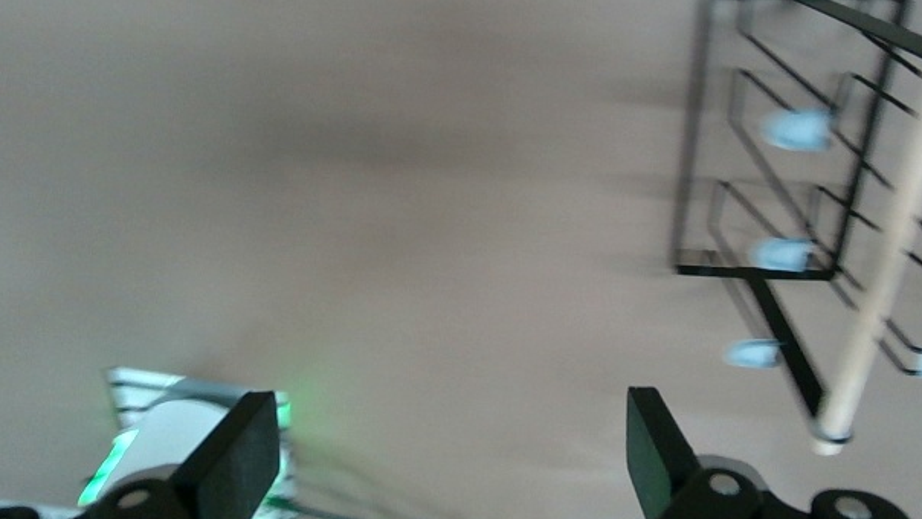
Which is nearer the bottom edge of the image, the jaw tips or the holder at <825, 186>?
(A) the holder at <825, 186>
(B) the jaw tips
B
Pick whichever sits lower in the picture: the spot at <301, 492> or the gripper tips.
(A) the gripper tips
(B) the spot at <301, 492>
B
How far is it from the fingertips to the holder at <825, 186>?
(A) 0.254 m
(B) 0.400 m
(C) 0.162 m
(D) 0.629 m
B
